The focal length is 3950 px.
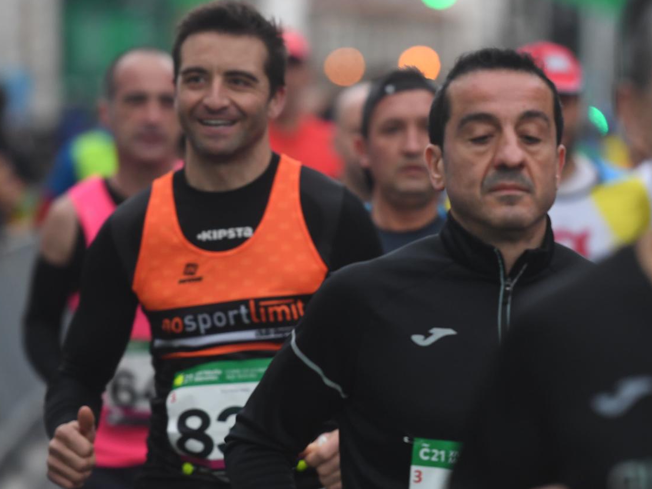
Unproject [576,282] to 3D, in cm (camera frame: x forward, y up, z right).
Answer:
(556, -5, 35)

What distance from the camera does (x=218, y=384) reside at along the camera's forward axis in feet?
32.1

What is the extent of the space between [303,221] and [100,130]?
32747 millimetres

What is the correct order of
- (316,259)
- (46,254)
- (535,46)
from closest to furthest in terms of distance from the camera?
(316,259) < (46,254) < (535,46)

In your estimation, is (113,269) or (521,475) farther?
(113,269)

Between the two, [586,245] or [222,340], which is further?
[586,245]

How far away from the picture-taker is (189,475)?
9.92 metres

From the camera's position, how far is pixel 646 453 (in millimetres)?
5293

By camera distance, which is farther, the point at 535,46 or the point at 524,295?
the point at 535,46

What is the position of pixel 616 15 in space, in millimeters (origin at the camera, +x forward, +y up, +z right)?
(66435, 3858, 4892)

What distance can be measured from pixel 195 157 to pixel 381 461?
7.13ft

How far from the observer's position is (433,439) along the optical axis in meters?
7.95

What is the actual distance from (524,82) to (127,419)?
3970 mm

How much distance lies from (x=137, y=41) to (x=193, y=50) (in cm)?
6479

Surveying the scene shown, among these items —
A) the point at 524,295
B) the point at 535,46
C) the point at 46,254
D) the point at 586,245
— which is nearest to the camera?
the point at 524,295

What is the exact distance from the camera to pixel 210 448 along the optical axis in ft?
32.3

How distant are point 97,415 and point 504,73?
2226 millimetres

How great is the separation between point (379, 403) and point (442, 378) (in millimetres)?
178

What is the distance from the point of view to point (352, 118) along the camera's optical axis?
1498cm

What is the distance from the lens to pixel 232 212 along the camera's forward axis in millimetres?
9917

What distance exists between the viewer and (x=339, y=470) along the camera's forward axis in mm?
8834

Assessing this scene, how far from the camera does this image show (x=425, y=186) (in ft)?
40.3

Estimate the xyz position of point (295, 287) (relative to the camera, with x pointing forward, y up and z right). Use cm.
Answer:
(975, -11, -8)
